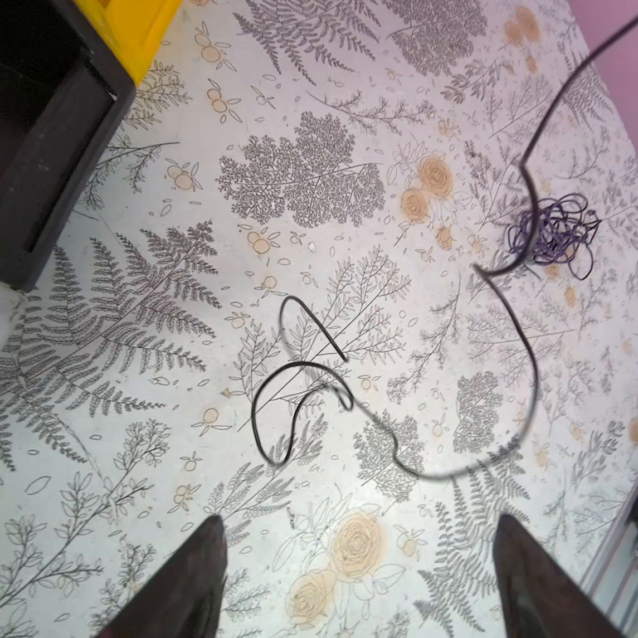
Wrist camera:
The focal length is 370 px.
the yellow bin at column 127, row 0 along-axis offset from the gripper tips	19.3 centimetres
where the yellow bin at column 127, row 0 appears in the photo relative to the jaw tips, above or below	above
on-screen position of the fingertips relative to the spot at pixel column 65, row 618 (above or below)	above
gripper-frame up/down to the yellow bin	14.2 centimetres up
